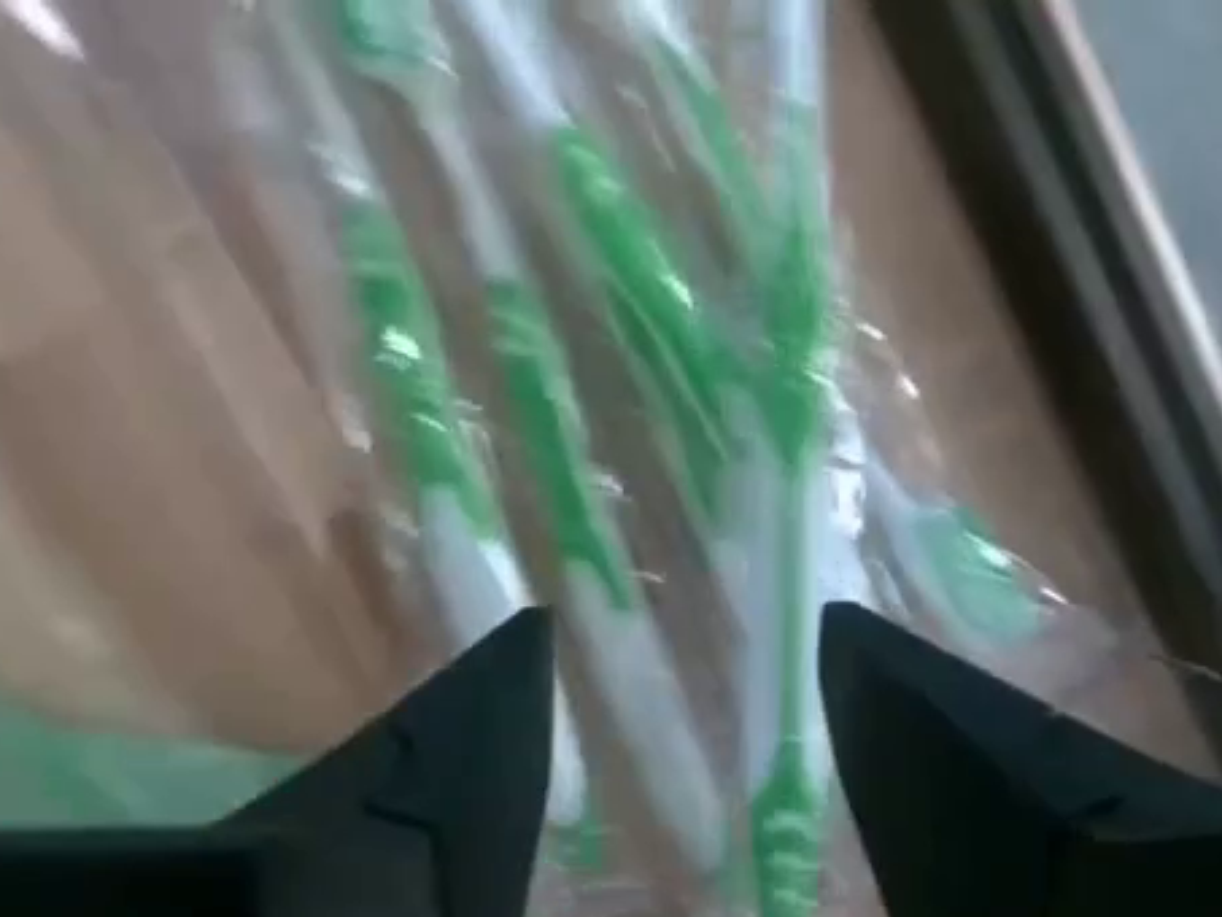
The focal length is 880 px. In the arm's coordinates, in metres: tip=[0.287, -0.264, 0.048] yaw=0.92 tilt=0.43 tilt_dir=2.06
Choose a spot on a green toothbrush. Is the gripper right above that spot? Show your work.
Green toothbrush: pixel (395, 55)
Spot straight below the gripper: (641, 603)
Gap right in the picture: about -0.041 m
Gap up in the picture: about 0.087 m
Picture right, in the arm's axes = (cos(yaw), sin(yaw)) = (cos(0.92), sin(0.92)) = (0.606, 0.796)
Picture up, in the arm's axes = (-sin(yaw), cos(yaw)) = (-0.796, 0.606)
Move = gap right * picture right + gap up * picture up = -0.041 * (0.606, 0.796) + 0.087 * (-0.796, 0.606) = (-0.094, 0.020) m
Goal = tip + move = (0.287, -0.264) + (-0.094, 0.020) = (0.193, -0.244) m
Length of the move = sqrt((-0.094)^2 + 0.020^2) = 0.096 m
Lined up (within 0.02 m)? 0.096 >= 0.02, so no
